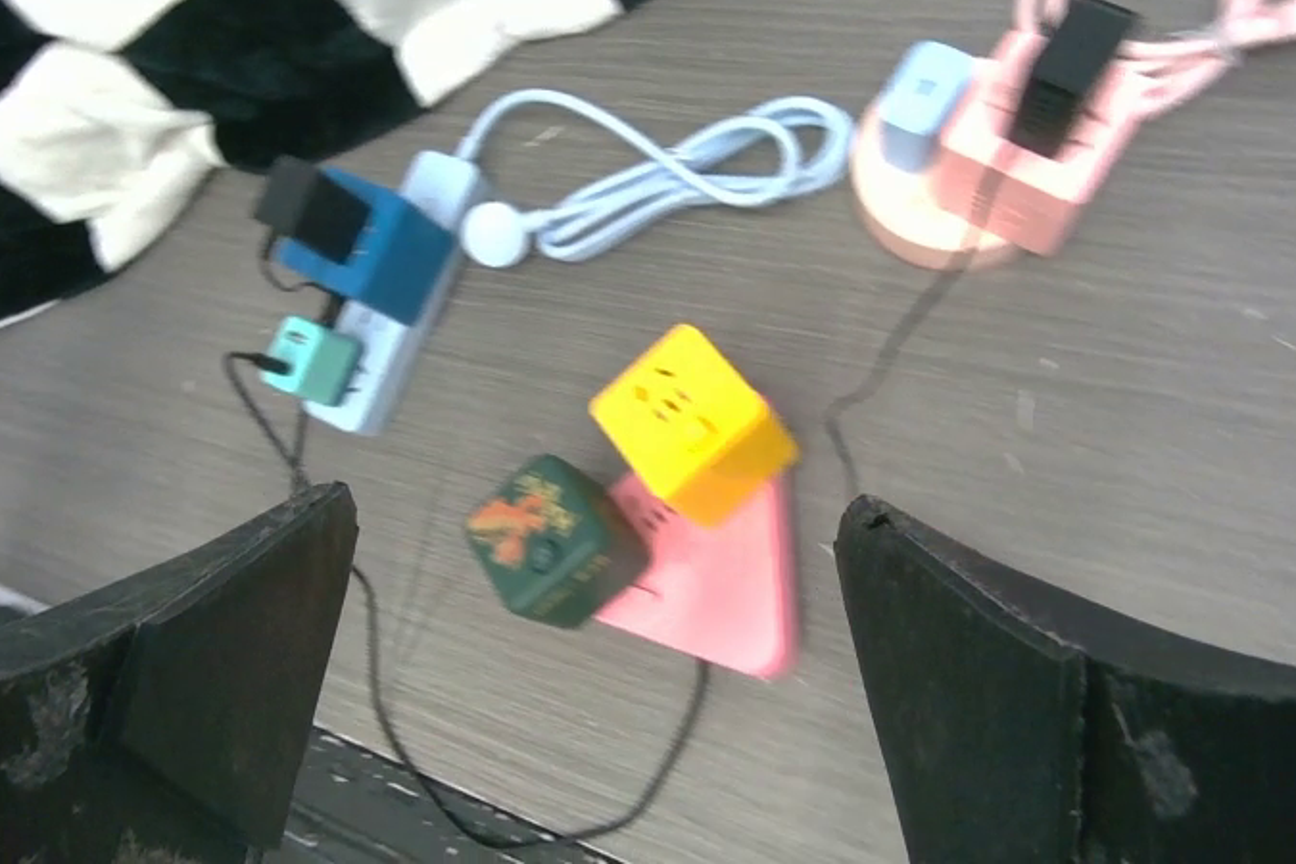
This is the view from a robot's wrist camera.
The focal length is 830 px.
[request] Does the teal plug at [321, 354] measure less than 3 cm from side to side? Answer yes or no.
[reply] No
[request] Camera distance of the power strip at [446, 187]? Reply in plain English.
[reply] 48.9 cm from the camera.
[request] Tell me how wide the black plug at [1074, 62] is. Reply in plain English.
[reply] My estimate is 2.2 cm.
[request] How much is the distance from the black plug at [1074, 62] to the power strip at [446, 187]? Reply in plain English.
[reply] approx 32.8 cm
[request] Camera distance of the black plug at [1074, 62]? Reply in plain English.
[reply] It's 28.4 cm away.
